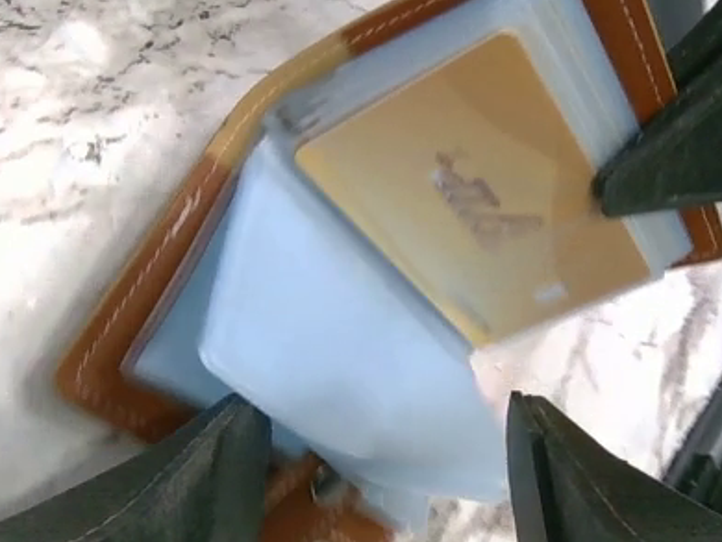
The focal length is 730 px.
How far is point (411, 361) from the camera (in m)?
0.18
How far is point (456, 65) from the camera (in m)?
0.14
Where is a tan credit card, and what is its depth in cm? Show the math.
Position in the image: (463, 172)
Opposite edges: (391, 260), (580, 150)
Size in pixels = sqrt((580 - 391)^2 + (260 - 150)^2) = 219 px
Actual size: about 5.1 cm
Distance = focal length * actual size / size in pixels = 730 * 5.1 / 219 = 17.0 cm
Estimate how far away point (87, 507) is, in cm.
8.7
